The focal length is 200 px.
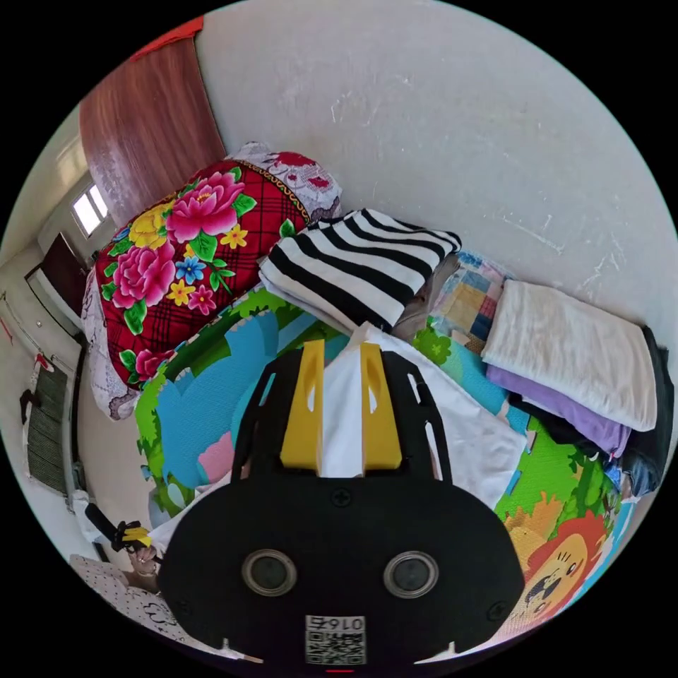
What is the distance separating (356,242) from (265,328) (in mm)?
338

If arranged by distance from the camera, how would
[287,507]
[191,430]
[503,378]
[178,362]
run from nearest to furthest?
[287,507]
[503,378]
[191,430]
[178,362]

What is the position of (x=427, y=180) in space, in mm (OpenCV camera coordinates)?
(268, -508, 459)

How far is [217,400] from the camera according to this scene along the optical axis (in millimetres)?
411

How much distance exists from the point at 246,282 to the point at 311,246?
0.23 meters

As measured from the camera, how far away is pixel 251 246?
0.53 m

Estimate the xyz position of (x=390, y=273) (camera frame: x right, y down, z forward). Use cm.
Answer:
(10.0, -14.3, 38.0)

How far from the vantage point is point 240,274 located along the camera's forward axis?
536mm

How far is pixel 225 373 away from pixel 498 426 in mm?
622

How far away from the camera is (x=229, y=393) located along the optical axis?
0.42 meters

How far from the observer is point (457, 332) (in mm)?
430

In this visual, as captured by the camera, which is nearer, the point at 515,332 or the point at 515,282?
the point at 515,332

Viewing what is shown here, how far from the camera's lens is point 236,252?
0.52 meters

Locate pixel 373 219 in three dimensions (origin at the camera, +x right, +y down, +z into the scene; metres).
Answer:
(0.101, -0.387, 0.542)

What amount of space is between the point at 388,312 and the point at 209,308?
1.646 feet

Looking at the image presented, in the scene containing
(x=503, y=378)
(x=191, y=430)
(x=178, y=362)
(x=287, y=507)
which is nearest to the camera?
(x=287, y=507)

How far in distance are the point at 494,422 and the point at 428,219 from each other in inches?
25.02

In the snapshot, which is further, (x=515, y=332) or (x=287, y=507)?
(x=515, y=332)

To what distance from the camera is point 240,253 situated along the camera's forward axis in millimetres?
526

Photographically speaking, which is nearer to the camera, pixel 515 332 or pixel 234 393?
pixel 515 332

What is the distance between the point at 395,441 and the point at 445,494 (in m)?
0.03

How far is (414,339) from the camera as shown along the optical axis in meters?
0.43

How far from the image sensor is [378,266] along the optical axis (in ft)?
1.31
